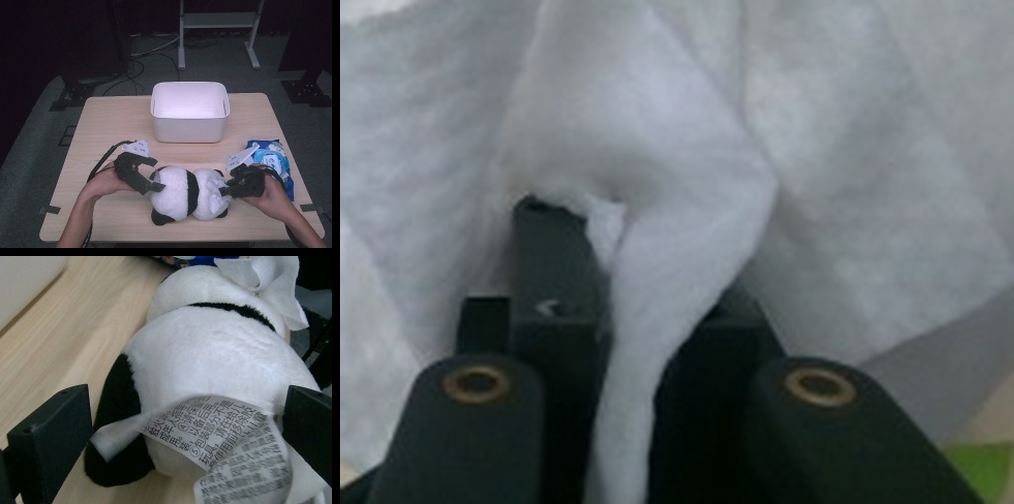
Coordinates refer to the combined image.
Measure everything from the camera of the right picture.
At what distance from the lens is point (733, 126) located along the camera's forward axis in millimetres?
83

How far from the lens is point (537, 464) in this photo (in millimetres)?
62

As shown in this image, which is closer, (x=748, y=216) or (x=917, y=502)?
(x=917, y=502)

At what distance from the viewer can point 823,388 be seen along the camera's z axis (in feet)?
0.249

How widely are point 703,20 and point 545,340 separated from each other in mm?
37

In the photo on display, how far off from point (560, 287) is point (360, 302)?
32 millimetres

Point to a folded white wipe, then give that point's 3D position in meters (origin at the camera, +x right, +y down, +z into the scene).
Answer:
[624, 193], at (-0.006, -0.007, 0.092)

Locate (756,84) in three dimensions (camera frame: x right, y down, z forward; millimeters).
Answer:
(8, -17, 87)

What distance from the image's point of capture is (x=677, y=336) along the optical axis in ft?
0.262

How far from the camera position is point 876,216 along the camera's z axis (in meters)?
0.093

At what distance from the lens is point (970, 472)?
0.182m

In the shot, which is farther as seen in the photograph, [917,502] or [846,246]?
[846,246]

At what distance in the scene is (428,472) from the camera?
60mm

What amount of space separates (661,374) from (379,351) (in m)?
0.043

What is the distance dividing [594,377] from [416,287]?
0.026 meters

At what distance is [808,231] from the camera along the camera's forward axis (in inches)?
3.66

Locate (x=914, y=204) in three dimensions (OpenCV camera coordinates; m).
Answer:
(0.024, -0.005, 0.092)
